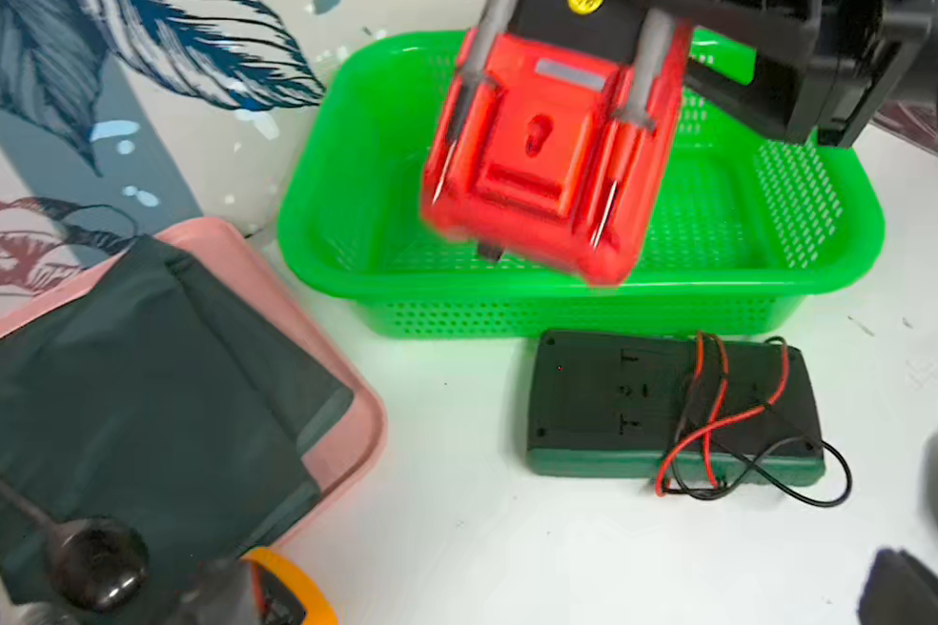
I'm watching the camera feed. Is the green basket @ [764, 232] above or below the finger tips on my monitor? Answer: Above
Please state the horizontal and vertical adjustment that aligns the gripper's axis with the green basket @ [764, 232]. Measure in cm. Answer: Right: 16.0 cm / down: 14.7 cm
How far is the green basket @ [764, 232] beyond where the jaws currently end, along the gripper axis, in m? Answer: 0.379 m
